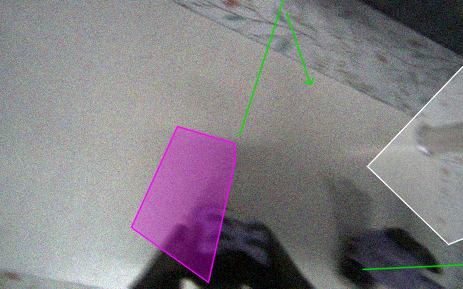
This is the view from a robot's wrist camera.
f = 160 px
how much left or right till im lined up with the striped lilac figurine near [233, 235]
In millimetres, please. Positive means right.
5
